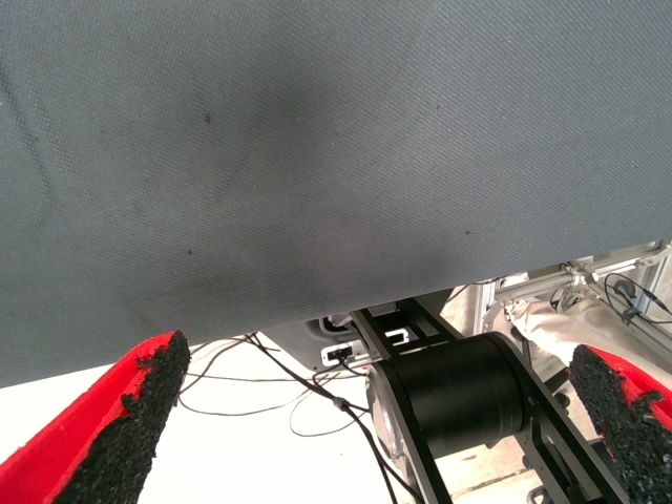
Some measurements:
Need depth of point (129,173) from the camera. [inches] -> In camera coordinates, point (129,173) has a depth of 4.8in.
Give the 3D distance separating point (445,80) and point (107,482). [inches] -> Taking depth into account, point (445,80) and point (107,482) are 5.3in apart.
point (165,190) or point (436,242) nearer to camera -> Of point (165,190) and point (436,242), the camera is closer to point (165,190).
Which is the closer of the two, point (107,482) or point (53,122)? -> Between point (107,482) and point (53,122), the lens is nearest to point (107,482).
